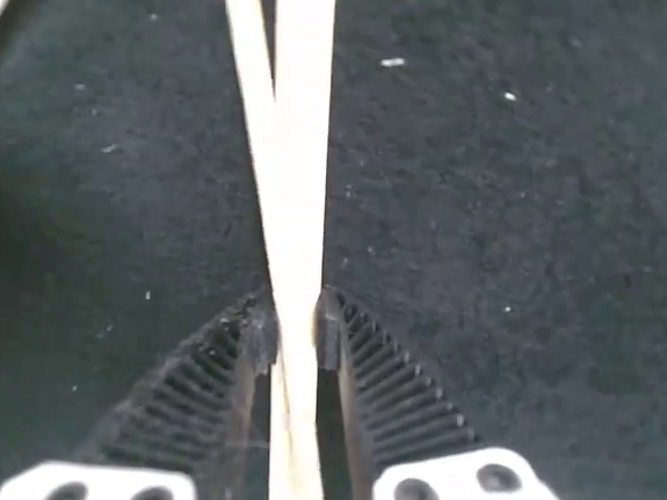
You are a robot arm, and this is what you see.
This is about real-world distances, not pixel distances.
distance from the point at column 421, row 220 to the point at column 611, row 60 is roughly forty-eight millimetres
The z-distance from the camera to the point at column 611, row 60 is one hundred four millimetres.
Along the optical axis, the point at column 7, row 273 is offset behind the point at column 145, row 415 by twenty-nine millimetres.
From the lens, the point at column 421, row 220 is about one hundred thirteen millimetres away.
